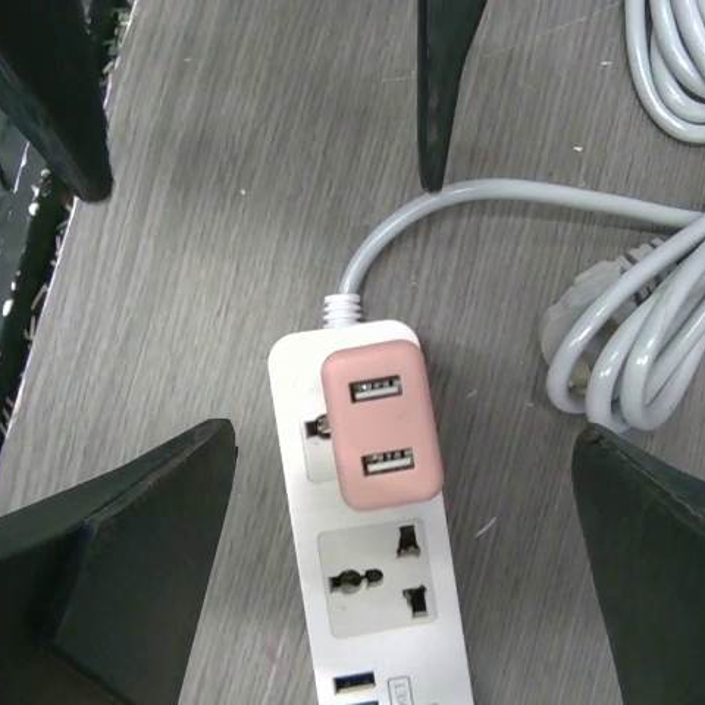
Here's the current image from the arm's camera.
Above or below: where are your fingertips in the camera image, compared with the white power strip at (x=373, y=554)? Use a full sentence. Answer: The fingertips appear above the white power strip at (x=373, y=554) in the camera image.
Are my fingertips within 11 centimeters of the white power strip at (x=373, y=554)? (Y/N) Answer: Y
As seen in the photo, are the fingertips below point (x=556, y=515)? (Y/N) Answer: N.
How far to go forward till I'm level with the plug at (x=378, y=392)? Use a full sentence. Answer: The forward distance from the fingertips along the gripper's axis to the plug at (x=378, y=392) is 1.1 centimeters.
